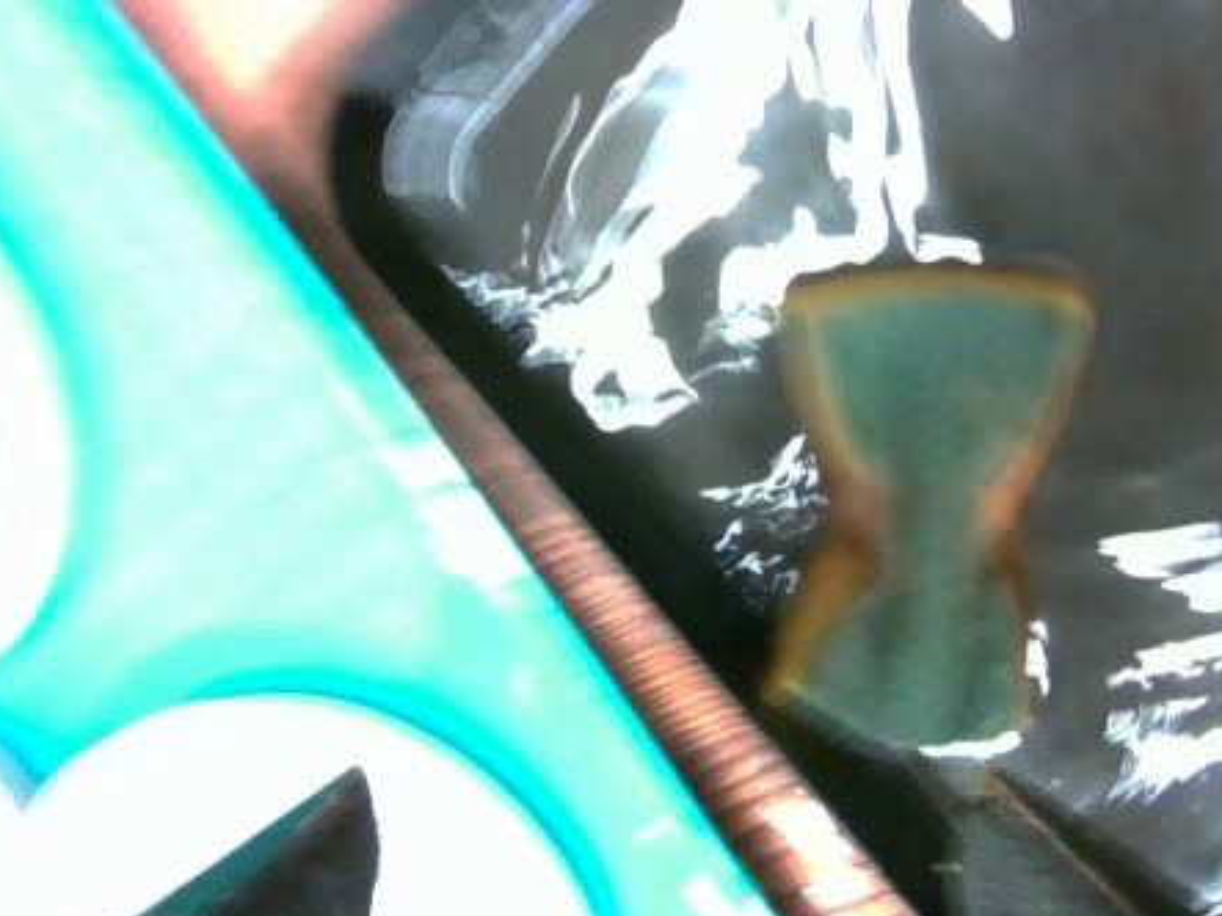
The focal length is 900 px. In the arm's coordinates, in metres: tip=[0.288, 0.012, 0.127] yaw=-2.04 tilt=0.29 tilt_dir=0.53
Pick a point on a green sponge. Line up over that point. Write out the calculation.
Green sponge: at (925, 525)
Where the gripper would land: (796, 509)
Error right in the image ≈ 0.028 m
Error up in the image ≈ 0.000 m
Image right, in the arm's axes = (cos(yaw), sin(yaw)) = (cos(-2.04), sin(-2.04)) = (-0.452, -0.892)
Image up, in the arm's axes = (-sin(yaw), cos(yaw)) = (0.892, -0.452)
Move = error right * image right + error up * image up = 0.028 * (-0.452, -0.892) + 0.000 * (0.892, -0.452) = (-0.013, -0.025) m
New position = tip + move = (0.288, 0.012) + (-0.013, -0.025) = (0.275, -0.013) m
Distance to move = sqrt((-0.013)^2 + (-0.025)^2) = 0.028 m
Lined up already (within 0.02 m)? 0.028 >= 0.02, so no
